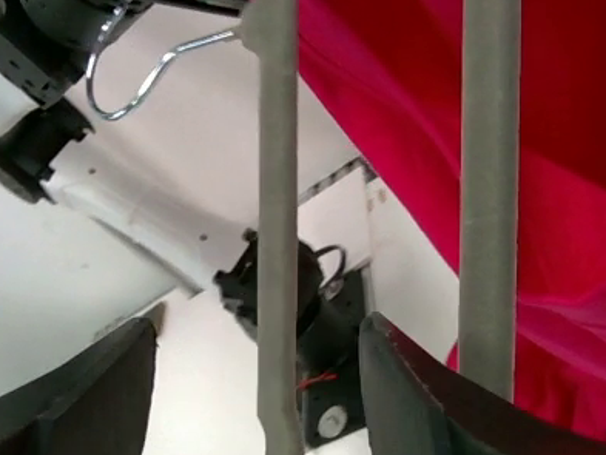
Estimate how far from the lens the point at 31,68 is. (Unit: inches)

~12.8 inches

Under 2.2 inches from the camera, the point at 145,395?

nope

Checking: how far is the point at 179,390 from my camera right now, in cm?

~77.1 centimetres

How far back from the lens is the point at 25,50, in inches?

~12.3 inches

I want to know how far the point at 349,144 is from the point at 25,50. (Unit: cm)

~57.7 centimetres

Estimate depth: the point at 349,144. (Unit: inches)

~33.5 inches

